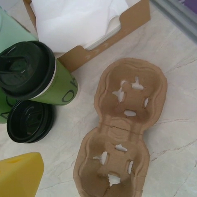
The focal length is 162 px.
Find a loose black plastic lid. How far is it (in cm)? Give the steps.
Position in the image: (30, 122)
Edge pixels: (7, 118), (51, 127)
Size in the image = √((51 − 7)² + (127 − 118)²) = 45 px
Physical size ≈ 8.8 cm
Depth = focal length × physical size ÷ size in the image = 162 × 8.8 ÷ 45 = 31.7 cm
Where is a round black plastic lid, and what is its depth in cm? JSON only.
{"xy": [25, 71], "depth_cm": 20.9}
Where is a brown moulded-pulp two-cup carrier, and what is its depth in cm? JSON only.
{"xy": [122, 127], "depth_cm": 23.9}
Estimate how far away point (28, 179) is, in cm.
8.2
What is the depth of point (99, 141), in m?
0.26
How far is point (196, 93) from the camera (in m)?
0.27
